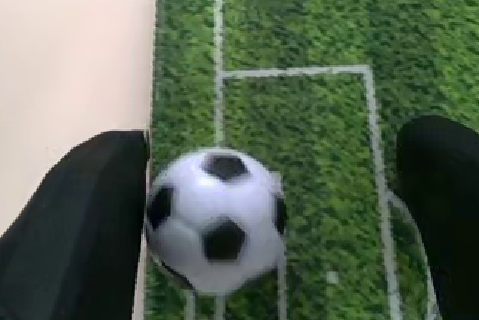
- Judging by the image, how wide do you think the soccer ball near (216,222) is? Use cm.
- 2.2 cm
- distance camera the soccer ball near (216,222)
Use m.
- 0.089 m
